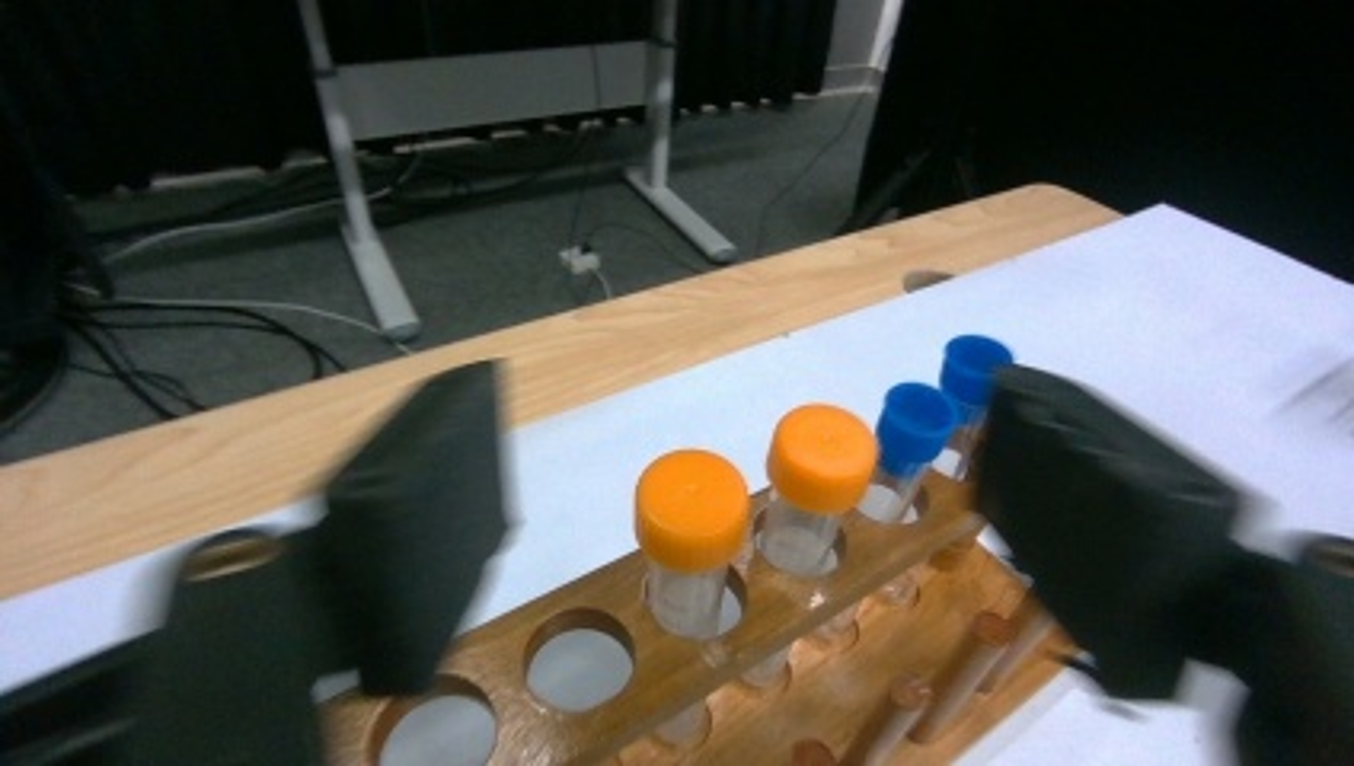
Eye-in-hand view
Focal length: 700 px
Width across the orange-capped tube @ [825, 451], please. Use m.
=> 0.018 meters
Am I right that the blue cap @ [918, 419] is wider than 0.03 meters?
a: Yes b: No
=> b: No
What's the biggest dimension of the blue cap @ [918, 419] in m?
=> 0.020 meters
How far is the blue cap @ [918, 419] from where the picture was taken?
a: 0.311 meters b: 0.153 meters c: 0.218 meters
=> b: 0.153 meters
